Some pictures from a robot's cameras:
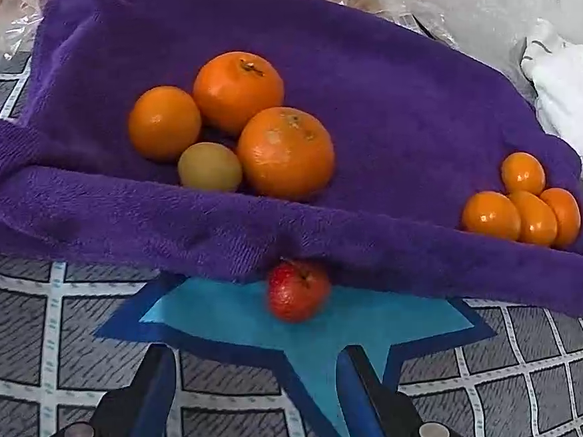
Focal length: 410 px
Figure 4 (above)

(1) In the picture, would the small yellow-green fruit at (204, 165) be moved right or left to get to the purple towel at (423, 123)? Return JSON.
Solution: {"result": "right"}
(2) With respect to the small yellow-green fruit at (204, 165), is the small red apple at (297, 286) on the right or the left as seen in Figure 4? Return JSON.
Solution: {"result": "right"}
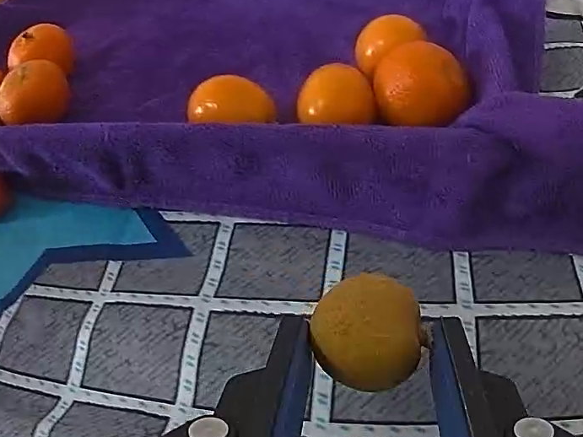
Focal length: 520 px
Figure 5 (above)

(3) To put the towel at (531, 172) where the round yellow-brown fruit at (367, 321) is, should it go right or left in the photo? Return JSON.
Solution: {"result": "left"}
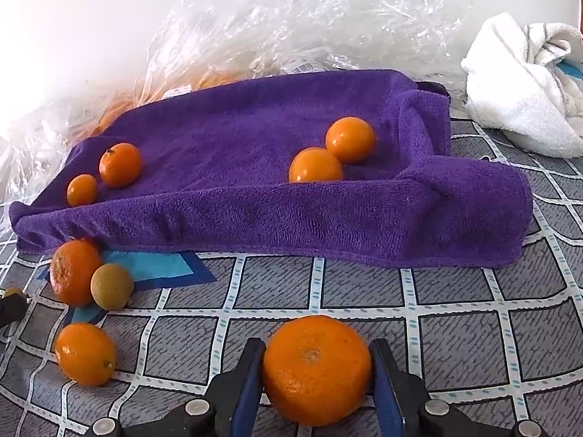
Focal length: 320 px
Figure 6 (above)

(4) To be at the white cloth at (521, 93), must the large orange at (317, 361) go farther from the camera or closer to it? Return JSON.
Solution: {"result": "farther"}
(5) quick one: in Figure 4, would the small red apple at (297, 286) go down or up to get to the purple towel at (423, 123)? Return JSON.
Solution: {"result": "up"}
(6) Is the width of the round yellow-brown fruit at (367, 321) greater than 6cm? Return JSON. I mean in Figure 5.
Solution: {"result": false}
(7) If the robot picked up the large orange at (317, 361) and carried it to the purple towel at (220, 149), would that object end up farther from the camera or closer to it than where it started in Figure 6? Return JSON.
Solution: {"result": "farther"}
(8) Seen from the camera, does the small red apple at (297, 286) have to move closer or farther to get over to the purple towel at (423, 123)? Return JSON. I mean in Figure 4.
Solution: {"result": "farther"}
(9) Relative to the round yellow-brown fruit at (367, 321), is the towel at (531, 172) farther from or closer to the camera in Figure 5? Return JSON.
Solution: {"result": "farther"}
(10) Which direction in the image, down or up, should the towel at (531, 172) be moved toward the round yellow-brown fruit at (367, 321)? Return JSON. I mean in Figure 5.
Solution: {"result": "down"}
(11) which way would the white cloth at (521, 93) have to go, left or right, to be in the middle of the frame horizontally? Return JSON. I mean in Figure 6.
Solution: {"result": "left"}
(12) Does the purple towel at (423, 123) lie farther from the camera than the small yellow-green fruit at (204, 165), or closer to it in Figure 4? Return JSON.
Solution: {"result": "farther"}
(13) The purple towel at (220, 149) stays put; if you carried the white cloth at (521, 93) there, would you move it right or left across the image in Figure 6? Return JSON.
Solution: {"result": "left"}
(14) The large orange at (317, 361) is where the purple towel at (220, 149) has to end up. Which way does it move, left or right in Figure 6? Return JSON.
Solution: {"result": "right"}
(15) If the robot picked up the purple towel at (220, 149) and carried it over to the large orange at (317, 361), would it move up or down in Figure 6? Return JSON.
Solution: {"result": "down"}
